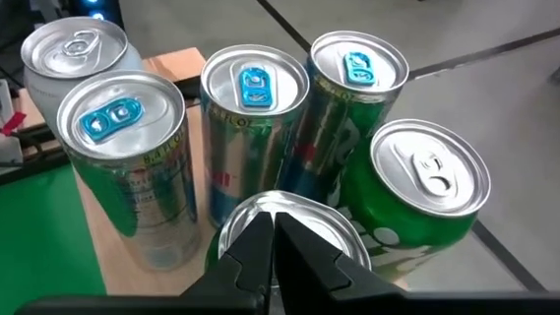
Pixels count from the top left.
In a mirrored, selfie-style preview of this shot, which way from the silver can at [122, 121] is the green can at [412, 190]: right or left? left
Which half of the photo could you skip when looking for the silver can at [122, 121], left or right? right
